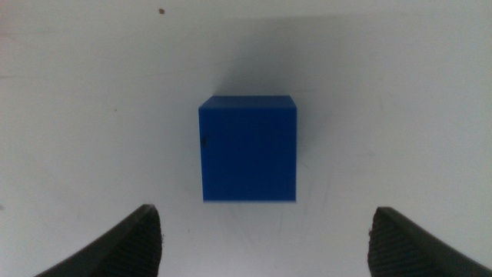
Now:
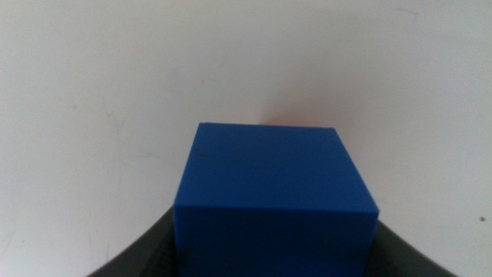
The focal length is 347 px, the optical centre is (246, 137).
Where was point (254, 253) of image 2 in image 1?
moved
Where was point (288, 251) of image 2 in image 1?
moved
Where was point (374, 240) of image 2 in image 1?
on the gripper
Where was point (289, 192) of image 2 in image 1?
on the gripper
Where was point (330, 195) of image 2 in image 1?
on the gripper
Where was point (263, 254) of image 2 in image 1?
moved
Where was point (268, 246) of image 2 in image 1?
moved
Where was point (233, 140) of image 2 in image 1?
moved
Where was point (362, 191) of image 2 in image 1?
on the gripper
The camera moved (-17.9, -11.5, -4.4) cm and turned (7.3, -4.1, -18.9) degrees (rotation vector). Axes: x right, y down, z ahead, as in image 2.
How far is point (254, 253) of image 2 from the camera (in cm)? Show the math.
In image 1: it moved, so can't triangulate
Depth by eye ≈ 9.1 cm
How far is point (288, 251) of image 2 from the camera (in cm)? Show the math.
In image 1: it moved, so can't triangulate
Depth by eye ≈ 9.0 cm
